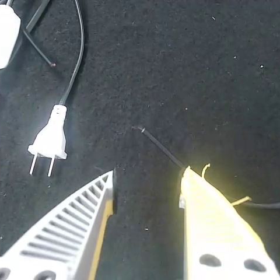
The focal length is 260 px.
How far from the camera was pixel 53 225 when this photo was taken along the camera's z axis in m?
0.090

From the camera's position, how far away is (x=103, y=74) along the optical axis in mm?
219

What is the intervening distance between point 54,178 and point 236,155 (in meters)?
0.130

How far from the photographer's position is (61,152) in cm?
18.4

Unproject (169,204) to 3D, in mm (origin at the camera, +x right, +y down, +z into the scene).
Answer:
(20, 43, 177)

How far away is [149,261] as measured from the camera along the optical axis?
16.5 centimetres

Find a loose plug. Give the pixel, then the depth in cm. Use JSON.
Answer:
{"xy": [48, 140], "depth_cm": 18.4}

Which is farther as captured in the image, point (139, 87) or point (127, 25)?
point (127, 25)

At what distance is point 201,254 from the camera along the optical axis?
0.252 feet

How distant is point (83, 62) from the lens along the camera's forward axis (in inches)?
8.85

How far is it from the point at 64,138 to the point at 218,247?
0.462ft

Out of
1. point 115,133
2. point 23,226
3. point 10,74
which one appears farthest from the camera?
point 10,74

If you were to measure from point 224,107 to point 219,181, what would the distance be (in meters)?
0.059

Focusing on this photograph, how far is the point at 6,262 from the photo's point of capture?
72mm

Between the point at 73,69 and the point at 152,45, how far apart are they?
0.071m

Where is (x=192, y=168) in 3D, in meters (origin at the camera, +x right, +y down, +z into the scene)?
(0.037, 0.020, 0.187)

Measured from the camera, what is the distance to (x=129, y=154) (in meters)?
0.191

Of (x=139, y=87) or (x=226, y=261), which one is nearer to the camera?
(x=226, y=261)
